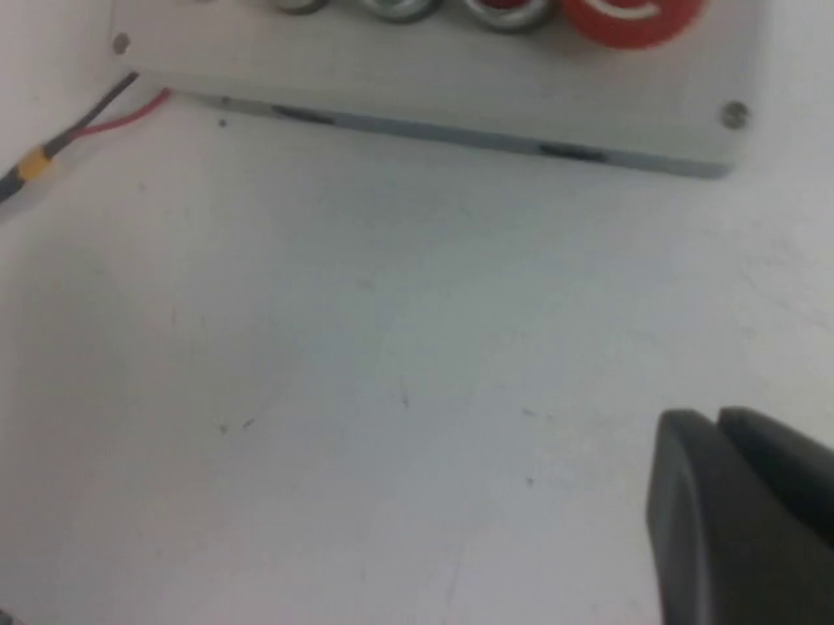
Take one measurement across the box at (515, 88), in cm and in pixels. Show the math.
True span ~ 18.6 cm
Opposite edges: (175, 88), (755, 88)
Span in pixels = 755 - 175 = 580 px
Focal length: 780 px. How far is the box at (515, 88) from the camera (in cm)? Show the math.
Depth = focal length * true span / span in pixels = 780 * 18.6 / 580 = 25.0 cm
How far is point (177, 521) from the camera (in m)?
0.337
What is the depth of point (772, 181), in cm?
26.9
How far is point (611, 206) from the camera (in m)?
0.284
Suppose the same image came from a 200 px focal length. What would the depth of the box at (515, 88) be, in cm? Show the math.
Depth = focal length * true span / span in pixels = 200 * 18.6 / 580 = 6.4 cm
